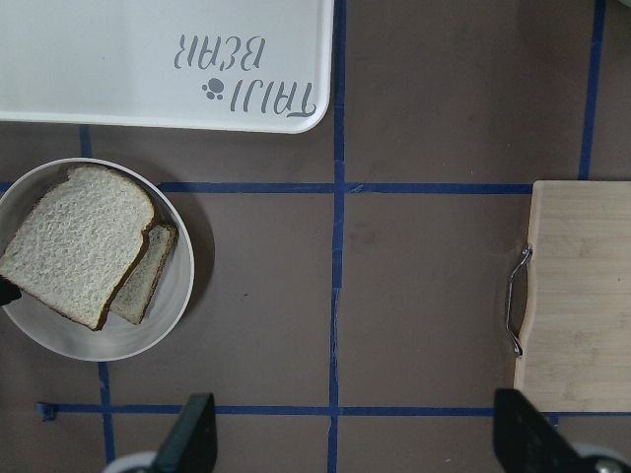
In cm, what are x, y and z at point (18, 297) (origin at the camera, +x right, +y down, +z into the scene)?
(-28.5, 5.8, 43.5)

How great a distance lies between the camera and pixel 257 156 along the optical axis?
44.1 centimetres

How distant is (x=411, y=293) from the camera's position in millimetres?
465

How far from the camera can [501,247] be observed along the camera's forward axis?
1.494 ft

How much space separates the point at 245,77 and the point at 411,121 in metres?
0.161

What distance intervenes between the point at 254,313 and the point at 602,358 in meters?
0.354

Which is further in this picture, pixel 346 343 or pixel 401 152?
pixel 346 343

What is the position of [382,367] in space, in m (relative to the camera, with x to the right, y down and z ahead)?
(0.067, 0.137, 0.480)

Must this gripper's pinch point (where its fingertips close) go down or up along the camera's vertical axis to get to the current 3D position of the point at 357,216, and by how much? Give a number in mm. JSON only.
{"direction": "up", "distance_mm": 78}

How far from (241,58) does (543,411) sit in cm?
46.2

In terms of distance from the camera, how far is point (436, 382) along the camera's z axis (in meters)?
0.483

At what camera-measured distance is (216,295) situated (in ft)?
1.533

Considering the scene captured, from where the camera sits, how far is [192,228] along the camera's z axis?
0.455 meters

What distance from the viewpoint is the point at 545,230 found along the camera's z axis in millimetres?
437

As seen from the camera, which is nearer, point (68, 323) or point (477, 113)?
point (477, 113)

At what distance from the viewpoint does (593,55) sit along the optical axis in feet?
1.385

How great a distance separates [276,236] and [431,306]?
17.3 cm

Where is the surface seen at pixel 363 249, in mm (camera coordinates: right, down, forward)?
(46, 13, 458)

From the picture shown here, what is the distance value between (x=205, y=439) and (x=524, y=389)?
1.392ft

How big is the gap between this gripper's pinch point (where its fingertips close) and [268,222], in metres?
0.307

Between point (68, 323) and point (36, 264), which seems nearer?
point (36, 264)

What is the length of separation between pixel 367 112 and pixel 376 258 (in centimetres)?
14.2

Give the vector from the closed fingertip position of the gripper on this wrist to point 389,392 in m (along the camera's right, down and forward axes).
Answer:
(0.065, 0.108, 0.326)

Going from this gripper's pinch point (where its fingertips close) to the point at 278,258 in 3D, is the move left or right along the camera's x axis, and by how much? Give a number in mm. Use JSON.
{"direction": "left", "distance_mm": 51}

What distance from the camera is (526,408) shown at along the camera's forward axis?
129 millimetres
